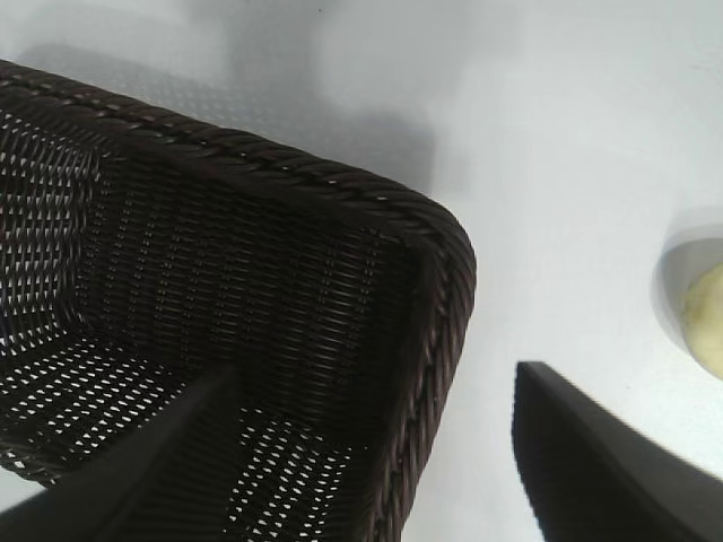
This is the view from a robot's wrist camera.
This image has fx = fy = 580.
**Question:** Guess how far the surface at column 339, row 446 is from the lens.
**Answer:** about 325 mm

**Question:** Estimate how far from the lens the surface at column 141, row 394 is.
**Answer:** about 335 mm

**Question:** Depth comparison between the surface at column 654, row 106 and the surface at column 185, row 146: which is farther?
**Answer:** the surface at column 654, row 106

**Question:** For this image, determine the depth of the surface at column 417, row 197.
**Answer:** about 219 mm

